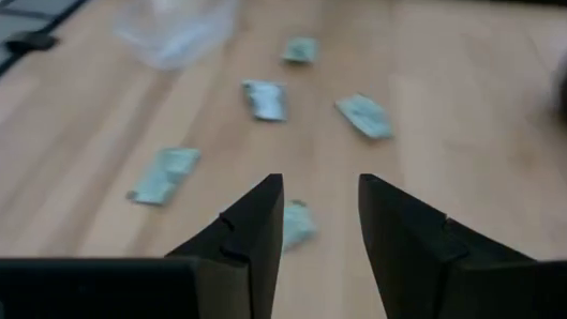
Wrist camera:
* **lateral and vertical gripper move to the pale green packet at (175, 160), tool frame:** left 104 mm, down 73 mm
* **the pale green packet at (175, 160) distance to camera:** 295 mm
